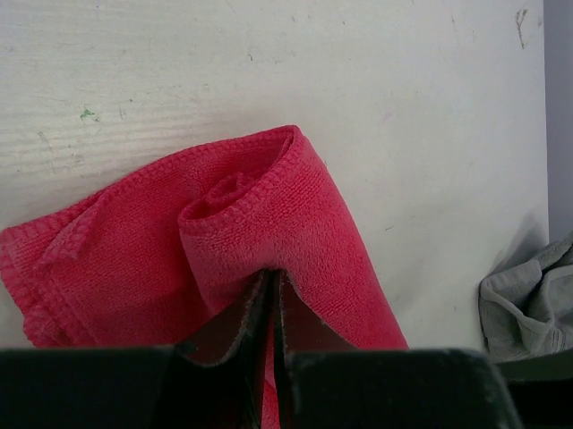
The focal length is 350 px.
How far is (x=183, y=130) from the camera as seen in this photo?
16.1 centimetres

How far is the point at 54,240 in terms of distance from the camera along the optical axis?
12.3 centimetres

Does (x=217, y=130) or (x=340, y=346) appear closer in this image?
(x=340, y=346)

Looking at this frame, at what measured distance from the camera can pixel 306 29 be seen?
205 millimetres

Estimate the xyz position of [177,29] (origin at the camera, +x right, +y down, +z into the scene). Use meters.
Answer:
(-0.052, -0.086, 0.157)

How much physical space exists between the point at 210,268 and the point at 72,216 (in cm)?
5.5

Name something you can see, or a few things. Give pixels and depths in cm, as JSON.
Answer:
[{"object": "pink towel", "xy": [300, 224], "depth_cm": 14.0}]

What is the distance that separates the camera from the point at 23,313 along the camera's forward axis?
0.396 ft

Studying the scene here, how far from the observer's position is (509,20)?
0.399 metres

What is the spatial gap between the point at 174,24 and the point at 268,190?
3.61 inches

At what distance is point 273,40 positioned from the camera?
191 mm

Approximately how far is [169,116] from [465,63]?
0.303m

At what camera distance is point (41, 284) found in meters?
0.121

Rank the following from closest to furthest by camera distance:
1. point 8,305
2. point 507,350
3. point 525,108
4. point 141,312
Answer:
point 8,305 < point 141,312 < point 507,350 < point 525,108

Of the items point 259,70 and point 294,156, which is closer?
point 294,156

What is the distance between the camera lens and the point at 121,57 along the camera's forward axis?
0.143 m

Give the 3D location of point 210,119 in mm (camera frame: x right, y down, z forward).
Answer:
(-40, -48, 169)

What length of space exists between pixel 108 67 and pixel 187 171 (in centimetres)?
5.1
